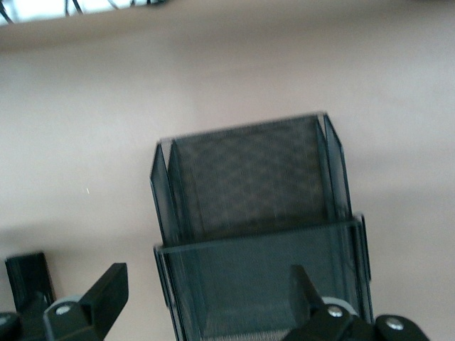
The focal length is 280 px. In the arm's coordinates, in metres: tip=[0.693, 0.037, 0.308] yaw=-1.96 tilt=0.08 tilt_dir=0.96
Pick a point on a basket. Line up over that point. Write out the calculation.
Basket: at (256, 213)
Going straight down, the gripper lands at: (235, 188)
Offset right in the picture ≈ 0.036 m
Offset up in the picture ≈ -0.043 m
Picture right, in the arm's axes = (cos(yaw), sin(yaw)) = (cos(-1.96), sin(-1.96)) = (-0.379, -0.925)
Picture up, in the arm's axes = (-sin(yaw), cos(yaw)) = (0.925, -0.379)
Move = offset right × picture right + offset up × picture up = 0.036 × (-0.379, -0.925) + (-0.043) × (0.925, -0.379) = (-0.053, -0.017) m
New position = tip + move = (0.693, 0.037) + (-0.053, -0.017) = (0.640, 0.020) m
Distance to move = √((-0.053)² + (-0.017)²) = 0.056 m
Lined up already (within 0.02 m)? 0.056 ≥ 0.02, so no
